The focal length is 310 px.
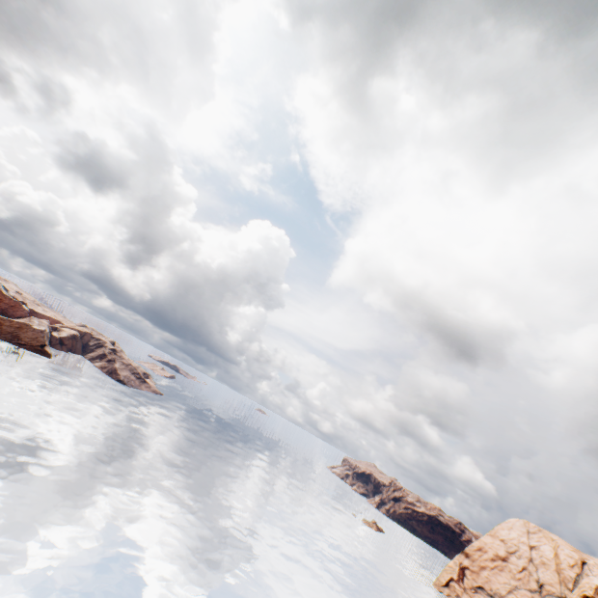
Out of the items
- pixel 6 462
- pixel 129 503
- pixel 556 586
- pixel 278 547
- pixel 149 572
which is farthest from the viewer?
pixel 556 586

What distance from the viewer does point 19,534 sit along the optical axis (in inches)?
1277

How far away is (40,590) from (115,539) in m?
11.8

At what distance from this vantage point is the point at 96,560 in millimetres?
34444

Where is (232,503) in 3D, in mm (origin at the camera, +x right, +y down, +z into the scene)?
(-14564, 45418, 68530)

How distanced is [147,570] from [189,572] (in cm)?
611

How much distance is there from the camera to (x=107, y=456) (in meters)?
58.9

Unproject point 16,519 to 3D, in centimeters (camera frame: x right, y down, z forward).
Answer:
(-3098, 2428, 3410)

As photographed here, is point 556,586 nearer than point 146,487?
No

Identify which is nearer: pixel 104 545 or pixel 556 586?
pixel 104 545

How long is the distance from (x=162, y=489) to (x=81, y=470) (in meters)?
14.8

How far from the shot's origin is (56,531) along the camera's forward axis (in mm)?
35334

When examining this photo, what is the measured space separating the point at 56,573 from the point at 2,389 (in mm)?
49599

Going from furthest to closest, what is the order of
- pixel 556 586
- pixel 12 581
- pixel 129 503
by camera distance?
pixel 556 586, pixel 129 503, pixel 12 581

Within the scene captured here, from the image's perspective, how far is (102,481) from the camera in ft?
164

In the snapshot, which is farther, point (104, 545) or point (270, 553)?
point (270, 553)

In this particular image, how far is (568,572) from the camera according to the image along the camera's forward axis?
7867 centimetres

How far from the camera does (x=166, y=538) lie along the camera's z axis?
44.6 meters

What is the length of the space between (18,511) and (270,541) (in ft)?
143

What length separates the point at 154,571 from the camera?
37407 millimetres

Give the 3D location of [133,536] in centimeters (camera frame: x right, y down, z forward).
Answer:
(-2199, 3171, 4131)

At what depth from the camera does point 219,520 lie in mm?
58127

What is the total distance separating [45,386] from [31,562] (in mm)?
60006
